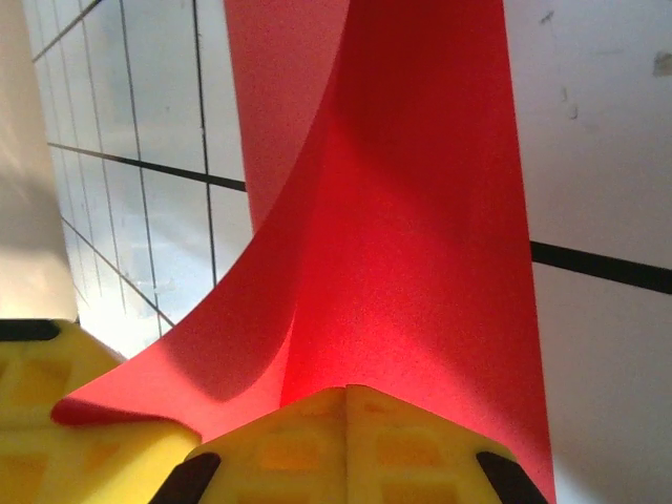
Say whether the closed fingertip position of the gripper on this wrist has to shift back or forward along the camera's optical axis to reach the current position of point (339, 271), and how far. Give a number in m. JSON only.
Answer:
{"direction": "forward", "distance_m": 0.030}

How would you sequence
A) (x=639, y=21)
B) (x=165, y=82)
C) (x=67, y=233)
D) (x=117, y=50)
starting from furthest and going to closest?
(x=67, y=233) → (x=117, y=50) → (x=165, y=82) → (x=639, y=21)

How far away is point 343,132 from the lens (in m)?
0.112

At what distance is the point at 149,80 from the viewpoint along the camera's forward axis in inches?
8.64

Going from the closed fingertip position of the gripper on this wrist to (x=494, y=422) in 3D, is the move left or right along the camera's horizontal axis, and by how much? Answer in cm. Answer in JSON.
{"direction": "right", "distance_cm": 3.4}

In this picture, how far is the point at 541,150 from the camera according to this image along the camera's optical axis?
0.246 feet

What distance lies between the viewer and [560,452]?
8.2 centimetres

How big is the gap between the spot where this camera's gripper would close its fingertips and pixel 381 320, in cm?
2.9

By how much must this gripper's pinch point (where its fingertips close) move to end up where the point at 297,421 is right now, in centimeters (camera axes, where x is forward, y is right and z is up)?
(-1.9, -0.9, 0.5)

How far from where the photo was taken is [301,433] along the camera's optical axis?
71 mm

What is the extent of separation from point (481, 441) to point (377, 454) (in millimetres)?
17

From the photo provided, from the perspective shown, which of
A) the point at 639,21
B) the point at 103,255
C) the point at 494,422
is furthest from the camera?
the point at 103,255

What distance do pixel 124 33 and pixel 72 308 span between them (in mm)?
592

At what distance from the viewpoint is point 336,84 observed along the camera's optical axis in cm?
11.1

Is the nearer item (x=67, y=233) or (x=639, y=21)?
(x=639, y=21)

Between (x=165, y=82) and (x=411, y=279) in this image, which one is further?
(x=165, y=82)

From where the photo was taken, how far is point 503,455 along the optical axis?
2.44 inches

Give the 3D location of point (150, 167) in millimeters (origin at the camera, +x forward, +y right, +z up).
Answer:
(244, -110, 53)

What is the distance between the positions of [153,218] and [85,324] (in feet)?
1.443

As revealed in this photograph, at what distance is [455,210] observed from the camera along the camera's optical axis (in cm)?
9.1

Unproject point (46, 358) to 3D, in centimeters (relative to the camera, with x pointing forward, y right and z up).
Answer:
(9.0, -6.3, -2.2)

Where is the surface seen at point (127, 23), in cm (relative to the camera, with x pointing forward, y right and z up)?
(23.0, -11.7, 13.1)

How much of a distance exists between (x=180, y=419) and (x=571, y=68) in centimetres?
9.8

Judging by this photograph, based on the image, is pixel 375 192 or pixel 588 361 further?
pixel 375 192

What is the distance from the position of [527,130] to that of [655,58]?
0.067 ft

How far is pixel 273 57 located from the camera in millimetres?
131

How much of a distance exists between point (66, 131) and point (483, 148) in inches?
19.11
